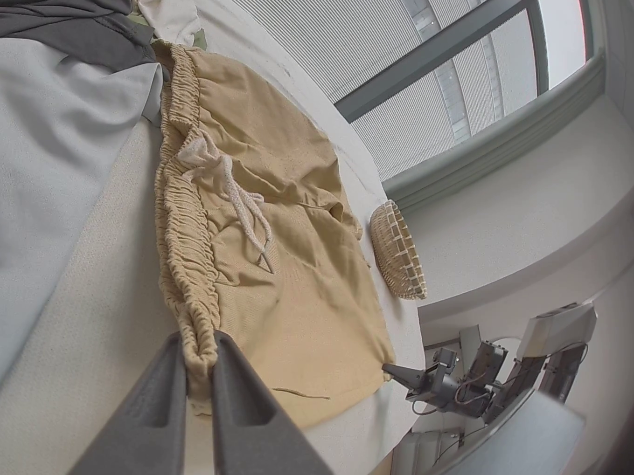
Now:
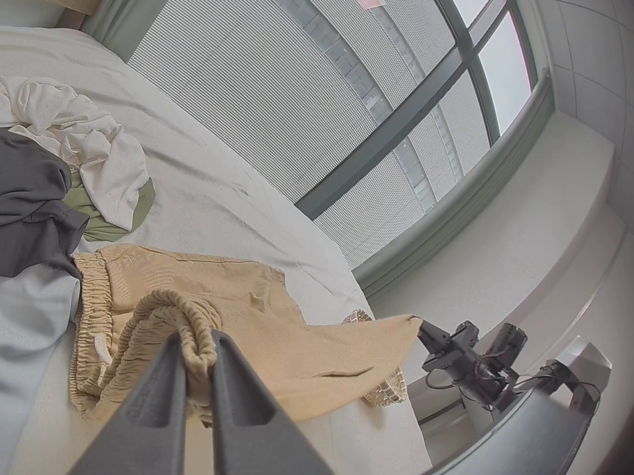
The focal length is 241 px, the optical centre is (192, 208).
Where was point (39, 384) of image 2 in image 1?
[109, 168]
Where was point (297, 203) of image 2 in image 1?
[335, 104]
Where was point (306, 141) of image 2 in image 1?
[348, 41]
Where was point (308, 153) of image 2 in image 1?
[348, 54]
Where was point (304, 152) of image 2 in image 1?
[344, 53]
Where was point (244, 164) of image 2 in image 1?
[282, 55]
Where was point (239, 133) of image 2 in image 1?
[277, 23]
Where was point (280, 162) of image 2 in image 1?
[318, 60]
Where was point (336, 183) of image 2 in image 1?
[374, 92]
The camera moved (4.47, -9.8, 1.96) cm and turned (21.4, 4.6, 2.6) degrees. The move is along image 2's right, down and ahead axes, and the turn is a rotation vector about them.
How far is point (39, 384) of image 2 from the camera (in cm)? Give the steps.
Match in image 1: (109, 168)
Lens distortion: too large to triangulate
Depth ≈ 13.8 cm
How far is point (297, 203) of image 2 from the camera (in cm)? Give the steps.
Match in image 1: (335, 104)
Lens distortion: too large to triangulate
Depth ≈ 147.5 cm
